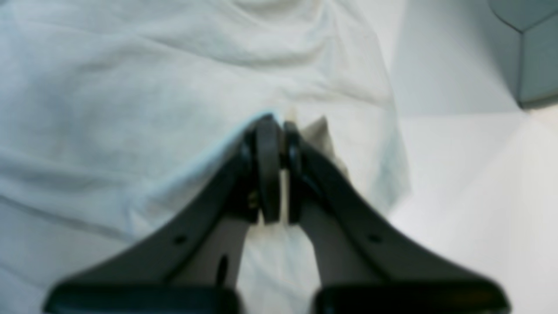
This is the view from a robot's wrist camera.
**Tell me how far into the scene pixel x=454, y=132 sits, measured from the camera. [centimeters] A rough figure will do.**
28 centimeters

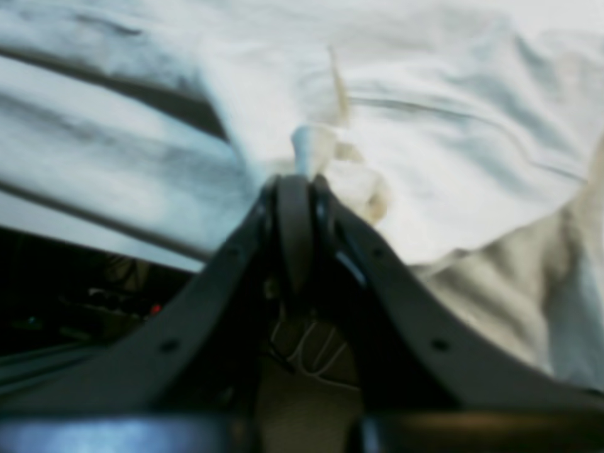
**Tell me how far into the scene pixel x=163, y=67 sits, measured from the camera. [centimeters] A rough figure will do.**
23 centimeters

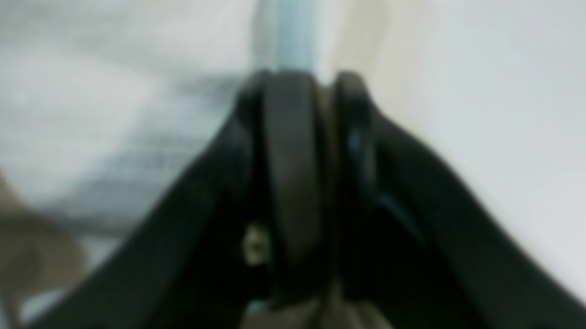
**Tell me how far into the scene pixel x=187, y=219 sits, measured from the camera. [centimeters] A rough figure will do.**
8 centimeters

